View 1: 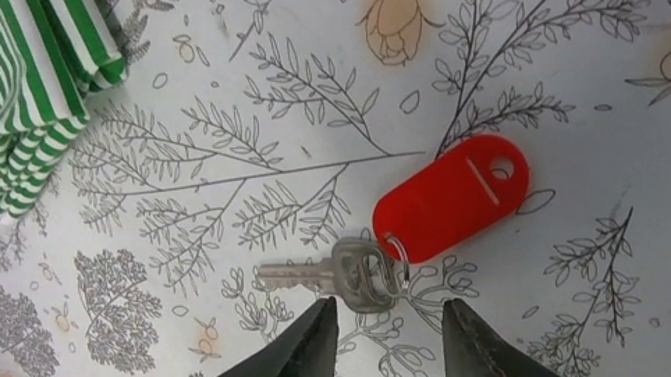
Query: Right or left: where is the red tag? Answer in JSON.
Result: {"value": "right"}
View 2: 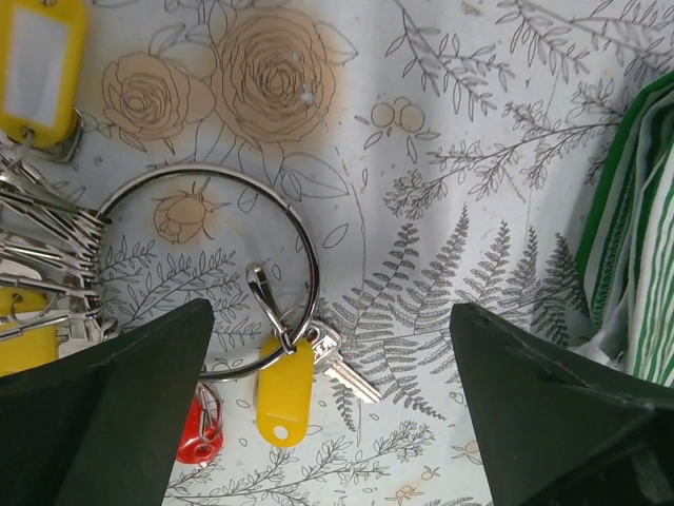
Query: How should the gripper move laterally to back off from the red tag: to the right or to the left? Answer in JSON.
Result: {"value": "right"}
